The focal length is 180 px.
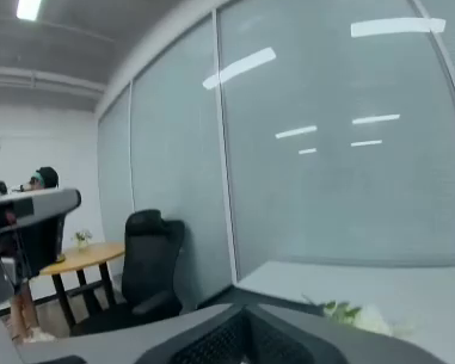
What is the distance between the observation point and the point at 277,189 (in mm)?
808

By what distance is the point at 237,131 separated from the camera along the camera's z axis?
95.5 cm

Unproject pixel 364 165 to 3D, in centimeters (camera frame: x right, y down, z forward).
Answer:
(51.8, -8.3, 58.8)

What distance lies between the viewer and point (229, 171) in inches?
38.39

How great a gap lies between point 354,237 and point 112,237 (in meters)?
2.48

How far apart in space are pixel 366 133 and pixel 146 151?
1508 mm

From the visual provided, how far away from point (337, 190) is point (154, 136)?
1337mm

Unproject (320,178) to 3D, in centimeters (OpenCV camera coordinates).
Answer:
(38.1, -2.4, 69.2)

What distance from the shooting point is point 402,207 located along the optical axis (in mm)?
489

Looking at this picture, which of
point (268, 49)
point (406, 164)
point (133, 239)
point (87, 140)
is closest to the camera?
point (406, 164)

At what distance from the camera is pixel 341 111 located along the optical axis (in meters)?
0.65

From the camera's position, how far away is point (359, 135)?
606 millimetres

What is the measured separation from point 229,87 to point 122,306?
5.107 ft

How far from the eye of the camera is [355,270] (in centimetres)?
52.8

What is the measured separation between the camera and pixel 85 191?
7.305ft

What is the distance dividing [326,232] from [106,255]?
4.984ft

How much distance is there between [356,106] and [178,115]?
106.4 cm

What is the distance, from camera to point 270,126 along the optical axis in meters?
0.84

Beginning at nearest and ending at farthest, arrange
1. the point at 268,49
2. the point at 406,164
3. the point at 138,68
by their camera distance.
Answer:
the point at 406,164 < the point at 268,49 < the point at 138,68

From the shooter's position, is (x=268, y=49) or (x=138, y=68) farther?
(x=138, y=68)

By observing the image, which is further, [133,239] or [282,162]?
[133,239]

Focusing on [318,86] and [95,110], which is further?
[95,110]

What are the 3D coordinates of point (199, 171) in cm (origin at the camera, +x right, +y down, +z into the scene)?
(-16.6, -6.7, 110.7)
